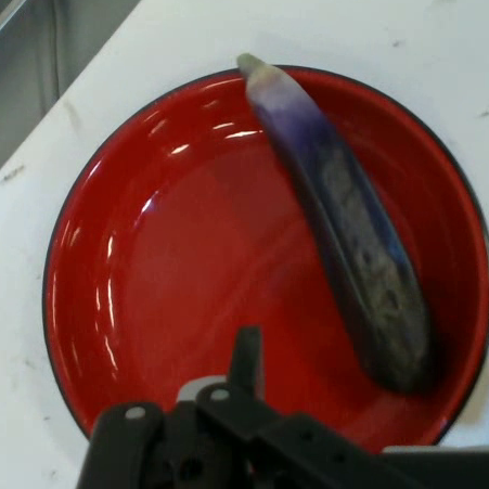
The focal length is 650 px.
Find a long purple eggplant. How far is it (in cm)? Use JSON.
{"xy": [355, 240], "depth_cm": 33.2}
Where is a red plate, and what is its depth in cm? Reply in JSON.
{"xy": [175, 272], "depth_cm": 39.0}
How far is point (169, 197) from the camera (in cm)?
40.0
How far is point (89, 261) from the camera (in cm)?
38.5
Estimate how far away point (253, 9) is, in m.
0.427
